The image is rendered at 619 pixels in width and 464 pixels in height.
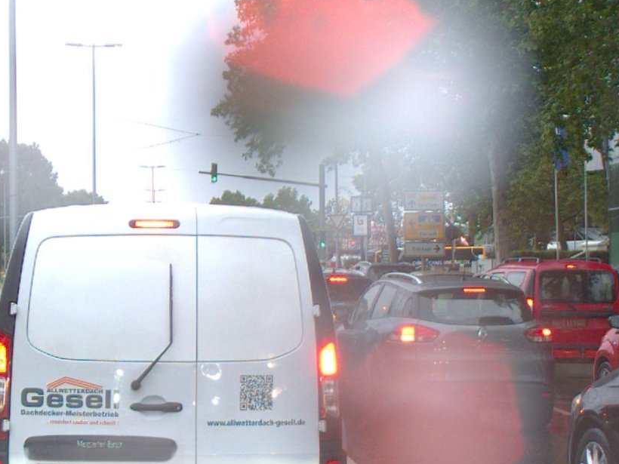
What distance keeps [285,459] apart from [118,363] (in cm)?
86

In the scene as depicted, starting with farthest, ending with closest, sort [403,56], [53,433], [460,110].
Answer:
[403,56], [460,110], [53,433]

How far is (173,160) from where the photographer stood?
5.45 metres

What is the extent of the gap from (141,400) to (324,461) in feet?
2.84

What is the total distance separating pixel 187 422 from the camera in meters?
5.42

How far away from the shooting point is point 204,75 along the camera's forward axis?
18.1ft

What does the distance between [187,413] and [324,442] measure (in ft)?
2.07

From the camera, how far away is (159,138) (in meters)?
5.44

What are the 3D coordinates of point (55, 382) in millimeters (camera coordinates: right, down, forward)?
(-1135, 641, 5368)

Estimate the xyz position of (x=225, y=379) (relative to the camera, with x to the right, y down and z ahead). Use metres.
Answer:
(-0.38, 0.63, 5.45)

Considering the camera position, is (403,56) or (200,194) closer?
(200,194)

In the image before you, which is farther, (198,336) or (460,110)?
(460,110)

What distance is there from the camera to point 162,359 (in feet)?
17.8

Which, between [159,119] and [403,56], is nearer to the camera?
[159,119]

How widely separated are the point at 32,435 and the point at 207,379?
0.82 meters

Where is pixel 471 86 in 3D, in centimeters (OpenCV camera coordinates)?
(444, -383, 3444)

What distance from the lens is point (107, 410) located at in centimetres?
539

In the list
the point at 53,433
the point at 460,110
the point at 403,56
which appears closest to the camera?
the point at 53,433

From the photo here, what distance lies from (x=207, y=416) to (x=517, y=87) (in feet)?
81.5

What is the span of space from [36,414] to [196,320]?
822mm

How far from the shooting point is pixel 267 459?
5462 millimetres

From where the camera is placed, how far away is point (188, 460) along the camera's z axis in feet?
17.7

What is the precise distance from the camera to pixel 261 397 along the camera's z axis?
547 centimetres
